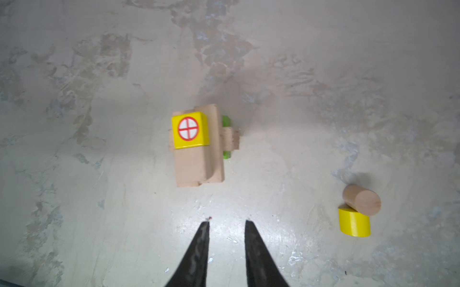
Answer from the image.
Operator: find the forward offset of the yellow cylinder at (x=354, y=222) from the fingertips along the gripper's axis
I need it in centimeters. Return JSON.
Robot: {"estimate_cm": 8.2}
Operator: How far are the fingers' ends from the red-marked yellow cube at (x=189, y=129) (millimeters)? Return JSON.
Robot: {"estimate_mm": 87}
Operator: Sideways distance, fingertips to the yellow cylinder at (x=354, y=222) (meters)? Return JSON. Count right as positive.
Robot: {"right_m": 0.169}
